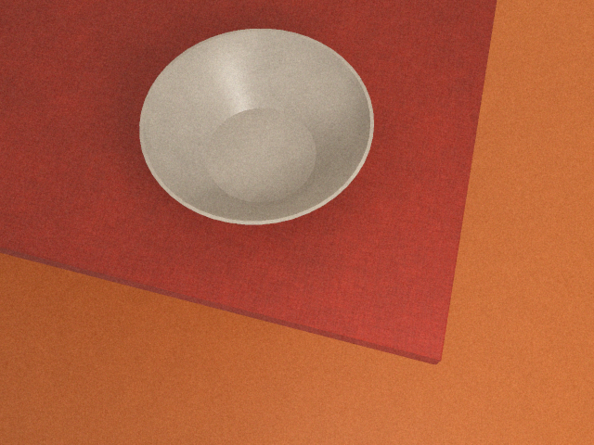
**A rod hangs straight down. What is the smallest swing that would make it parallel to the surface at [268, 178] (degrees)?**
90

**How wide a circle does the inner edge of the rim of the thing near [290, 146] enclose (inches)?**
9.7

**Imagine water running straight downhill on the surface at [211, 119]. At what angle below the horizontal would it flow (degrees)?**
46

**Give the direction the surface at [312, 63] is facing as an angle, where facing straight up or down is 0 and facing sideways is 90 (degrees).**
55

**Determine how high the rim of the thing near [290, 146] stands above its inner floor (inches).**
2.9

